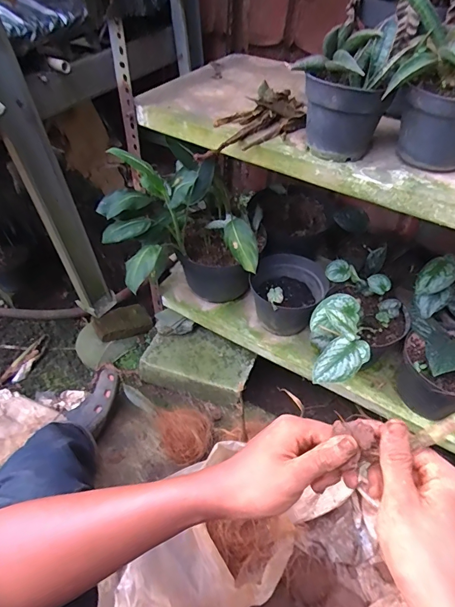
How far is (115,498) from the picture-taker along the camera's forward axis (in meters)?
0.351

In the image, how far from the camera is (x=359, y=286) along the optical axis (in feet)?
2.686

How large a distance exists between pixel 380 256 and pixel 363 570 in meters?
0.632

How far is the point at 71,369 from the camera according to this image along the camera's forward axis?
3.622 ft

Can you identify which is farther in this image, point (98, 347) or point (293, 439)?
point (98, 347)

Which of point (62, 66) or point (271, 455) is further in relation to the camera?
point (62, 66)

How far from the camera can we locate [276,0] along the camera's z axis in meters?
0.870

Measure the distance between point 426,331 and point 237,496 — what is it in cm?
58.3

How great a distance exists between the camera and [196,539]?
532 millimetres

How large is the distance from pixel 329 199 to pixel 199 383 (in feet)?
1.852

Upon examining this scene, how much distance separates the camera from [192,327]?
0.981 meters

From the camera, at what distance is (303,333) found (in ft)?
2.905

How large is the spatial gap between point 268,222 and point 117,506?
30.87 inches

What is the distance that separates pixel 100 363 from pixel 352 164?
796mm

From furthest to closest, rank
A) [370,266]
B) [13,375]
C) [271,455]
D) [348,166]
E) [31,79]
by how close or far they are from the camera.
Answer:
[13,375] → [370,266] → [31,79] → [348,166] → [271,455]

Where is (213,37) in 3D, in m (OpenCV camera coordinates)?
(-0.037, -0.702, 1.022)

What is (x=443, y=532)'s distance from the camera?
0.841 ft

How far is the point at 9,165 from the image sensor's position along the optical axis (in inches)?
54.32

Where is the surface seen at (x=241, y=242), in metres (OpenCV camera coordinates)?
(0.027, -0.122, 0.778)

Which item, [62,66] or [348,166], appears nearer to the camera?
[348,166]

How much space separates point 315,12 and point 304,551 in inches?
43.79

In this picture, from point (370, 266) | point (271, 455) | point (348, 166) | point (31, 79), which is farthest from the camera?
point (370, 266)

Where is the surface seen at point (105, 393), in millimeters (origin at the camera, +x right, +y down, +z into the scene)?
(-269, 197, 852)
